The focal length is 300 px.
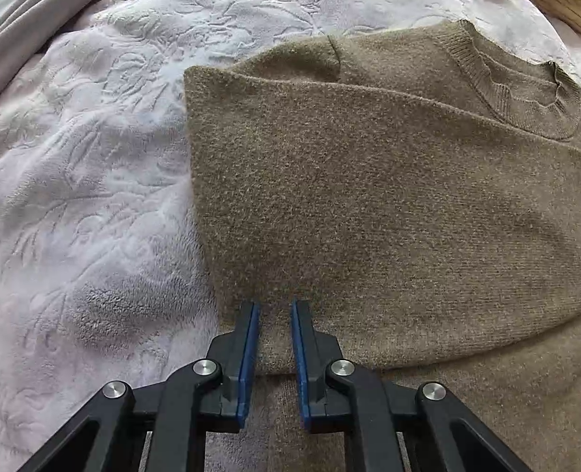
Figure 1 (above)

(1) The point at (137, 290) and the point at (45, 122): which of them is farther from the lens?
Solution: The point at (45, 122) is further away.
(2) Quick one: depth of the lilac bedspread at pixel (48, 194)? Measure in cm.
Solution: Its depth is about 15.5 centimetres.
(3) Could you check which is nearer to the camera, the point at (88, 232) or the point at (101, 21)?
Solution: It looks like the point at (88, 232) is nearer.
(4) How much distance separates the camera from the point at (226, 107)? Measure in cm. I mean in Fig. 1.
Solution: Looks like 15.0 centimetres.
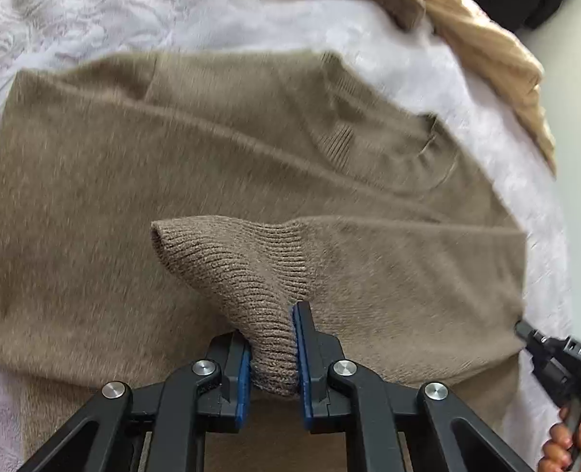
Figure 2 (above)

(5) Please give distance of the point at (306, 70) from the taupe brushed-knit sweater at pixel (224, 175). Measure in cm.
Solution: 10.3 centimetres
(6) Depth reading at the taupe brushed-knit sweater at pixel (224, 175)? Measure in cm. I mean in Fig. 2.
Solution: It's 15.6 centimetres away.
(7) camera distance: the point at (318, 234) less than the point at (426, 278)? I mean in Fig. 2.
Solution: yes
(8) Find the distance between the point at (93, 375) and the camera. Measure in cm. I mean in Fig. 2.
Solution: It's about 10.7 centimetres away.
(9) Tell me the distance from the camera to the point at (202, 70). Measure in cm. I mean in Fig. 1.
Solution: I'd estimate 15.1 centimetres.
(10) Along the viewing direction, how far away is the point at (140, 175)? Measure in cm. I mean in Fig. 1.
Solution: I'd say 16.5 centimetres.
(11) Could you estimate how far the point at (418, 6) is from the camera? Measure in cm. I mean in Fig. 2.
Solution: Looks like 29.1 centimetres.
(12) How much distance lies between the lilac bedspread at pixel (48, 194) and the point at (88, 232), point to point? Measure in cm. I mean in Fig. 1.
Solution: Roughly 5.3 centimetres in a straight line.
